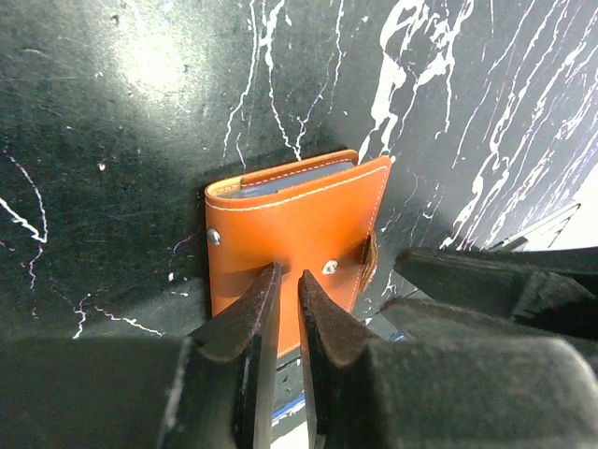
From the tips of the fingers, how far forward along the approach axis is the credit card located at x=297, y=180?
2.1cm
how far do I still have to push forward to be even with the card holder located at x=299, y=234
0.8cm
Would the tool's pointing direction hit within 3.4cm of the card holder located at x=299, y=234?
yes
